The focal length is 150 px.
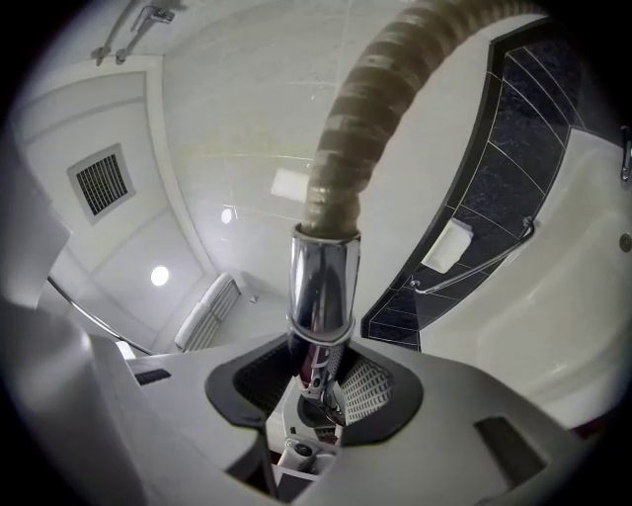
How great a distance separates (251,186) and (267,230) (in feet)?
0.69

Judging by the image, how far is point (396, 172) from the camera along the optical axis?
383 millimetres

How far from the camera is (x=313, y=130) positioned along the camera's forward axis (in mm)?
361

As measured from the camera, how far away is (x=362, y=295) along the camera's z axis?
821mm

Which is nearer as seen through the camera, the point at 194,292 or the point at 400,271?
the point at 400,271

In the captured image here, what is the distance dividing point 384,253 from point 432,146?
41.9cm

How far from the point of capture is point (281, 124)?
36.0 cm

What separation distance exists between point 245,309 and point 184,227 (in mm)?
690

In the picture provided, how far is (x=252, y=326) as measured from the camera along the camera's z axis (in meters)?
0.90

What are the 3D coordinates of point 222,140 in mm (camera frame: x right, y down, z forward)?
(-355, -435, 419)

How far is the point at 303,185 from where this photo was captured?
486 mm

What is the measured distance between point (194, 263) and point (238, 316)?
515mm

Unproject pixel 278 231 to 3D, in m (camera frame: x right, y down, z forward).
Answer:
(-0.174, -0.114, 0.656)

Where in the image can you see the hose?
[385,109]

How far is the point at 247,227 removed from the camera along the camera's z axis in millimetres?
685

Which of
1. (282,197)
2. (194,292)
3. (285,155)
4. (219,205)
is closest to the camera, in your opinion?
(285,155)

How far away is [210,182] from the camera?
552mm

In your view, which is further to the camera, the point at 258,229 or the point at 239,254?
the point at 239,254
